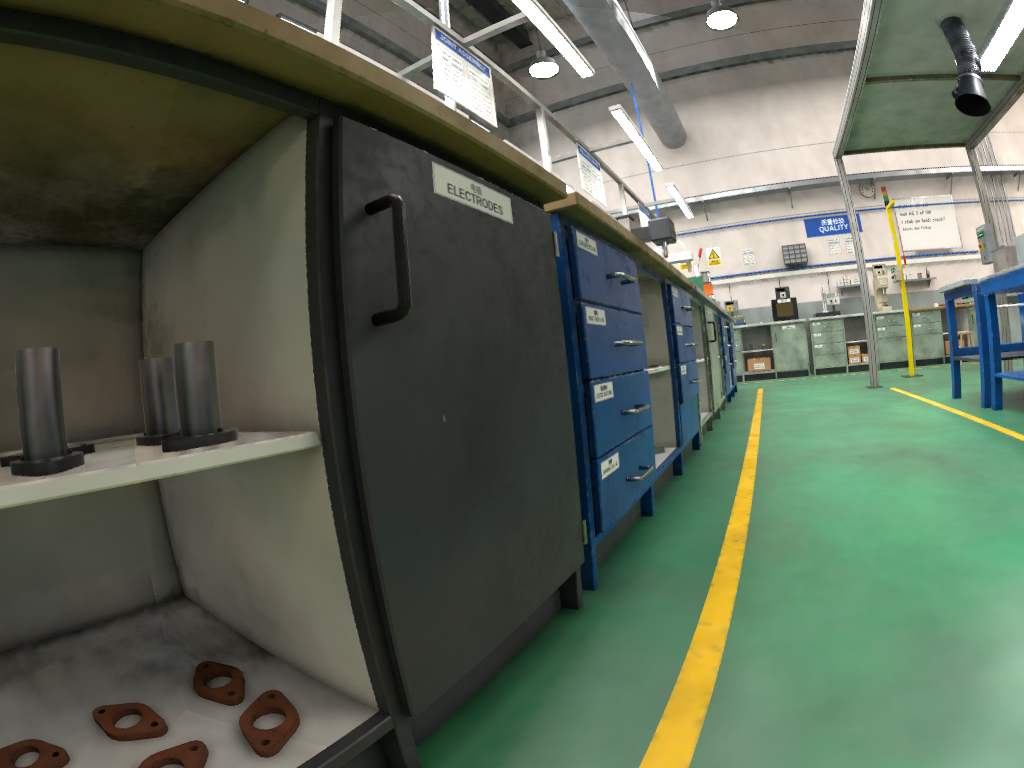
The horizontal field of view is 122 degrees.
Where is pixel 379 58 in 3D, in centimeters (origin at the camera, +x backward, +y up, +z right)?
(-585.1, 483.1, -196.7)

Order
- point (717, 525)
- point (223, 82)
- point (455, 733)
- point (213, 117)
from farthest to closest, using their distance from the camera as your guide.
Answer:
1. point (717, 525)
2. point (455, 733)
3. point (213, 117)
4. point (223, 82)

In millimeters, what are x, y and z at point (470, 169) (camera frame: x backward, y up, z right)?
(-683, 326, -63)

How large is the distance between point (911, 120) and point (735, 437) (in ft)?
11.69

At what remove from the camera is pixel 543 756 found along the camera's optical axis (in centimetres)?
49.1

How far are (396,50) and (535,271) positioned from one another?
7408 millimetres

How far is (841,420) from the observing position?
2.48 meters

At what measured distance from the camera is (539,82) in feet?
28.50

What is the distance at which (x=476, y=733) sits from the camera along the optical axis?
1.802ft

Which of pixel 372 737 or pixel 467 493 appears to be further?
pixel 467 493

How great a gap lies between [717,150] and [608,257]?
7.79 meters

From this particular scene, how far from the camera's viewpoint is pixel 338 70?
0.40 m

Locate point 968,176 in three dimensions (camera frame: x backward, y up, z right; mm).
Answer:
(-4885, 3434, 7555)

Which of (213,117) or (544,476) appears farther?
(544,476)

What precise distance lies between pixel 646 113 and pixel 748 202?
228.8 centimetres

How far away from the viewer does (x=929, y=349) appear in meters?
5.19

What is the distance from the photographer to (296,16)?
4.48 meters

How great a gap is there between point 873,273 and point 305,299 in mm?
7858

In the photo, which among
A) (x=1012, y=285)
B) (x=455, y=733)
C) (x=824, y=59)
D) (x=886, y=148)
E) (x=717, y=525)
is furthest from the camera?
(x=824, y=59)

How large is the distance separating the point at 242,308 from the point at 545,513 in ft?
1.78

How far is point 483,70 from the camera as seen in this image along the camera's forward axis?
210.5 centimetres

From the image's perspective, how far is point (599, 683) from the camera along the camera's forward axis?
2.107 ft

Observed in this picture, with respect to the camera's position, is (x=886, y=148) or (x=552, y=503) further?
(x=886, y=148)
